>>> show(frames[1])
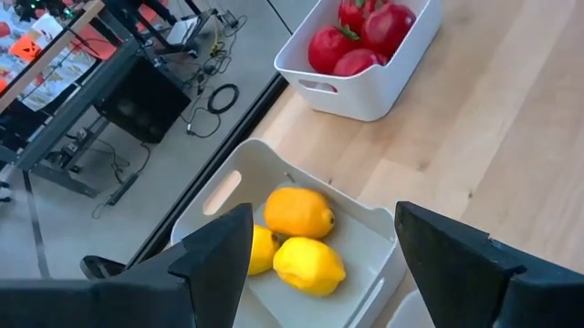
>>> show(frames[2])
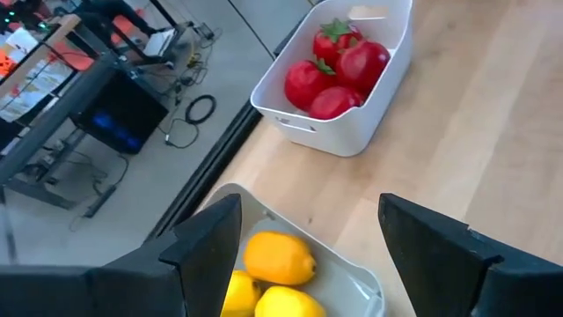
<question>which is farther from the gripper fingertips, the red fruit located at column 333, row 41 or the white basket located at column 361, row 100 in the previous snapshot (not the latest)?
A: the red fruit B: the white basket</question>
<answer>A</answer>
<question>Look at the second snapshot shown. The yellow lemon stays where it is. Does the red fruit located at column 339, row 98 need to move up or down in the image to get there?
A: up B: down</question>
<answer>B</answer>
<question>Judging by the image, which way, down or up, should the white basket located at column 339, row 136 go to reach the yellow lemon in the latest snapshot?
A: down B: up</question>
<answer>A</answer>
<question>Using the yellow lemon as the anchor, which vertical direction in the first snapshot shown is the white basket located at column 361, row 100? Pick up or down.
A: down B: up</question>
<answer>B</answer>
